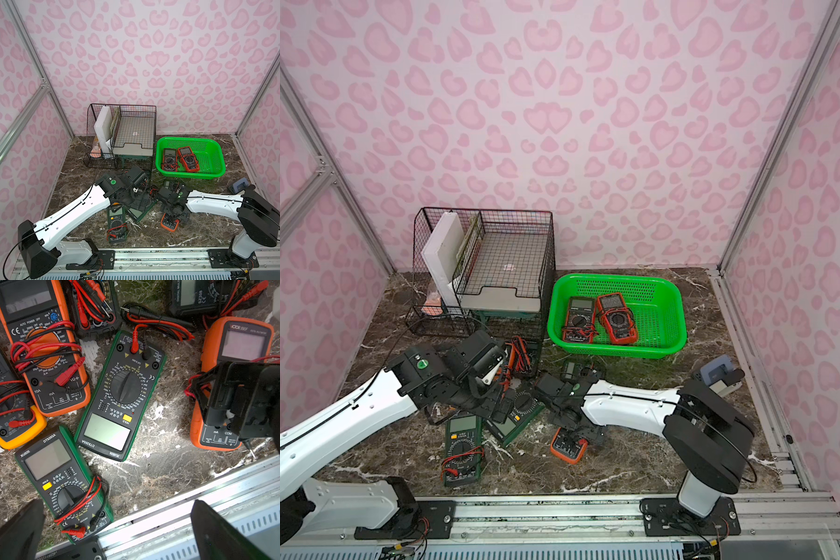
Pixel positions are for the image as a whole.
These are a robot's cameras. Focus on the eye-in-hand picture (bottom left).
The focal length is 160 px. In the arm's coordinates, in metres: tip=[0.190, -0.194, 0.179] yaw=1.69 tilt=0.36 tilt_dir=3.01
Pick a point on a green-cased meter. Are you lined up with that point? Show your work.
Green-cased meter: at (62, 473)
Going straight down, the gripper lands at: (108, 442)
Gap right in the picture ≈ -0.069 m
Gap up in the picture ≈ -0.043 m
Picture right, in the arm's axes = (cos(yaw), sin(yaw)) = (cos(1.69), sin(1.69)) = (-0.119, 0.993)
Picture up, in the arm's axes = (-sin(yaw), cos(yaw)) = (-0.993, -0.119)
Move = gap right · picture right + gap up · picture up = -0.069 · (-0.119, 0.993) + (-0.043) · (-0.993, -0.119) = (0.051, -0.063) m
Goal = tip + move = (0.190, -0.194) + (0.051, -0.063) = (0.241, -0.257) m
Distance to move = √(0.051² + (-0.063)²) = 0.081 m
Lined up (within 0.02 m)? 0.081 ≥ 0.02, so no
